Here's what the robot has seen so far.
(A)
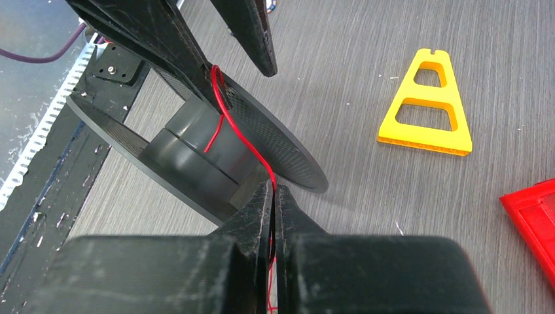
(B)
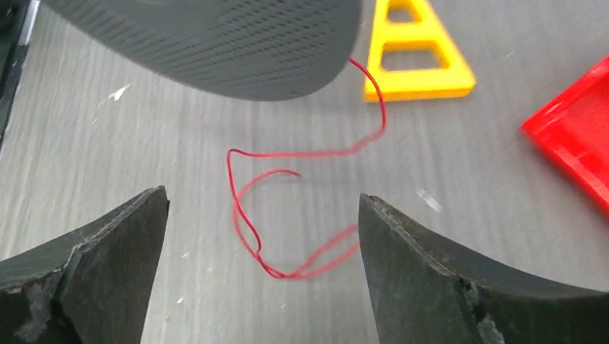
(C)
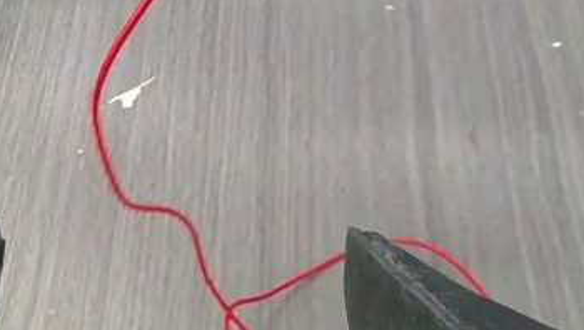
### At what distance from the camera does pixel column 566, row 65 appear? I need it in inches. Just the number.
12.8

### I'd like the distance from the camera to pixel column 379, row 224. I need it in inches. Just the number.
11.4

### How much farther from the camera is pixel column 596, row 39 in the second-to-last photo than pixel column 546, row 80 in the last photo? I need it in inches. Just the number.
4.3

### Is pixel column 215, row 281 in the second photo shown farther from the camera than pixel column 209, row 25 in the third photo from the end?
No.

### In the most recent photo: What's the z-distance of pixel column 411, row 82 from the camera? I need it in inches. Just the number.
12.7

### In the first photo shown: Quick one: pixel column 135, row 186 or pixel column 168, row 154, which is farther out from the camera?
pixel column 135, row 186

